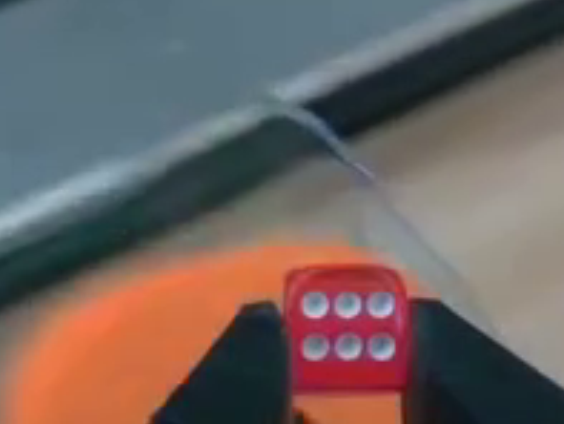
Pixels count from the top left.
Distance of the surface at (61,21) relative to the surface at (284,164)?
approximately 1.327 m
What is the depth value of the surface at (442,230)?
approximately 0.361 m
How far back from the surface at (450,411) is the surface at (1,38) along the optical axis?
approximately 1.495 m
